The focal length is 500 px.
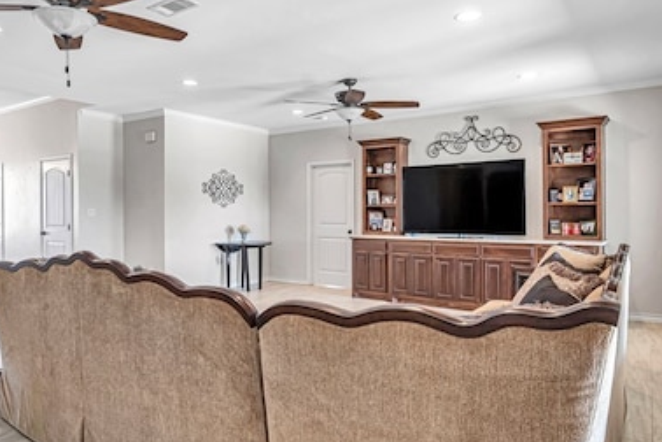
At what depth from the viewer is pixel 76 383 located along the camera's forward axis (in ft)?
7.26

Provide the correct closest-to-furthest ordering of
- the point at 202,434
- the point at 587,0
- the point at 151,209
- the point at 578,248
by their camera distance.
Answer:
the point at 202,434 < the point at 587,0 < the point at 578,248 < the point at 151,209

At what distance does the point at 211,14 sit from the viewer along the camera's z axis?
3.41 meters

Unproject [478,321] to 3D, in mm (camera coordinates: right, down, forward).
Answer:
(376, 257, 1316)

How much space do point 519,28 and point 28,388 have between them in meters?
4.04

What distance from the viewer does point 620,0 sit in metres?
3.40

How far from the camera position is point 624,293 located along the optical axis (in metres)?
2.42

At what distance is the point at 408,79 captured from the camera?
5.25m

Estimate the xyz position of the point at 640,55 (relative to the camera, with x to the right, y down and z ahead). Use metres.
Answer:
(2.77, -1.50, 4.63)

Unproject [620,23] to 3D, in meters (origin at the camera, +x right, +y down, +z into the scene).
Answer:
(2.15, -1.48, 3.82)

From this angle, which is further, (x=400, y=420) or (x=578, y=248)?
(x=578, y=248)

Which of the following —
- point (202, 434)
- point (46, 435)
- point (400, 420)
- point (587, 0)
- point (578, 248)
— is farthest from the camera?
point (578, 248)

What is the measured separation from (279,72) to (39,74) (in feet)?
8.36

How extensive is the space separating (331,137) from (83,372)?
608 cm

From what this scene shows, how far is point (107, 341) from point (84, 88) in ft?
14.6

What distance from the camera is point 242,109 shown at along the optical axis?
6715 millimetres

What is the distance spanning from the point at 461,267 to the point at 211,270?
3.67 meters

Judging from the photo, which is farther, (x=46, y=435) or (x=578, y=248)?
(x=578, y=248)

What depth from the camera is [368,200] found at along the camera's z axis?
24.4ft

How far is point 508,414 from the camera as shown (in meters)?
1.31

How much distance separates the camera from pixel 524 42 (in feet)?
13.7

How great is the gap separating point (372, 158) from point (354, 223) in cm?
103

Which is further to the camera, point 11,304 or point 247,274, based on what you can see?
point 247,274
